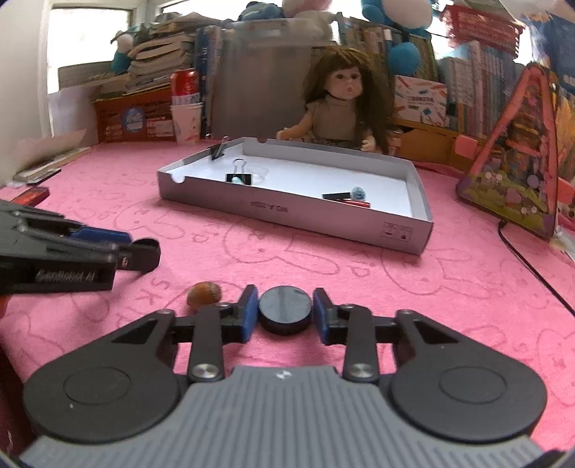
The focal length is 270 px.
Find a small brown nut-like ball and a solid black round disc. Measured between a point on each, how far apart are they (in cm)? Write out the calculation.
Small brown nut-like ball: at (203, 295), depth ≈ 15.2 cm
Solid black round disc: at (285, 308), depth ≈ 14.2 cm
Offset in the image plane ≈ 4.9 cm
Depth offset = 15.2 − 14.2 = 1.0 cm
Total distance = √(offset in the image plane² + depth offset²) = √(4.9² + 1.0²) = 5.0 cm
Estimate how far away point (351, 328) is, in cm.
8.0
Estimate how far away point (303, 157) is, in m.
0.449
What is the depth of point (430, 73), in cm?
46.5
